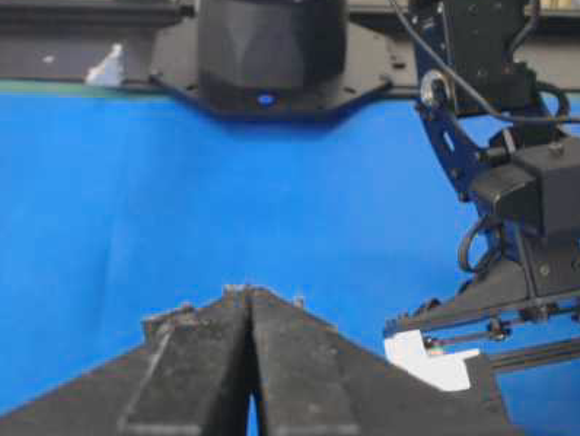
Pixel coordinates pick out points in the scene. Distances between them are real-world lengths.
[INFO] dist point (171, 223) to point (451, 209): 20 cm
[INFO] point (197, 72) z distance from camera: 80 cm
[INFO] point (238, 263) z distance from camera: 61 cm
